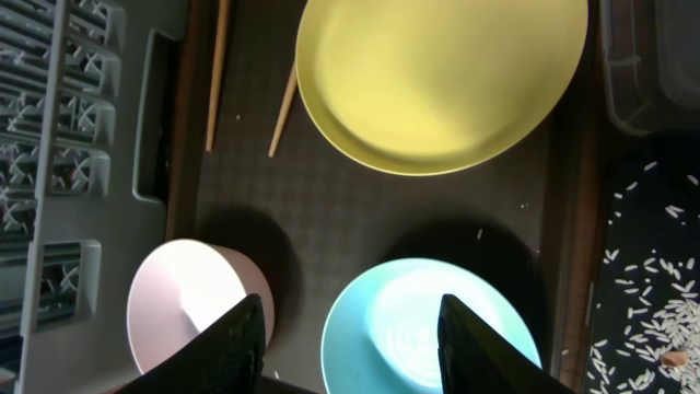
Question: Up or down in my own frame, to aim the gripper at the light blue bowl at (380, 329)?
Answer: down

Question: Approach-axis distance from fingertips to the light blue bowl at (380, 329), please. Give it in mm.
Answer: 113 millimeters

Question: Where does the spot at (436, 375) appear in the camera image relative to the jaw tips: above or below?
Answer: below

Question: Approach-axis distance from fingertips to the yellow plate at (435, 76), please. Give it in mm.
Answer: 181 millimeters

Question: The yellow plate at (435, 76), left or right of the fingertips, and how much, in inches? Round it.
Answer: right 2 inches

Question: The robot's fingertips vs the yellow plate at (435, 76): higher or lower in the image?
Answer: lower

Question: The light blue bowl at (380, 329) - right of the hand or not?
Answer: yes

